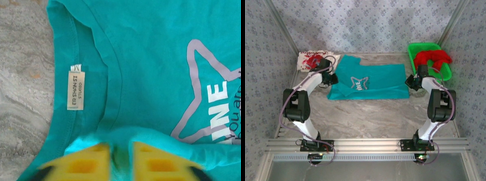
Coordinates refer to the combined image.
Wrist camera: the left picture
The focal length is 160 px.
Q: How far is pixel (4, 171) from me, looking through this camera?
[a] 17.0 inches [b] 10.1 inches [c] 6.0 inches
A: [c]
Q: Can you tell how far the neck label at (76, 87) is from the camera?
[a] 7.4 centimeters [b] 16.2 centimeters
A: [b]
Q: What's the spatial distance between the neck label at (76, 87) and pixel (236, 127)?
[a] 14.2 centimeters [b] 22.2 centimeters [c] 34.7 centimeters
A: [b]
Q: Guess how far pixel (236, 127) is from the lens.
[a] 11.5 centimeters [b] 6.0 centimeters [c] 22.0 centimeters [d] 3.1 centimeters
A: [c]
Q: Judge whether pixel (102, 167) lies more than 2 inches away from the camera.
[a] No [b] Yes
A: [b]
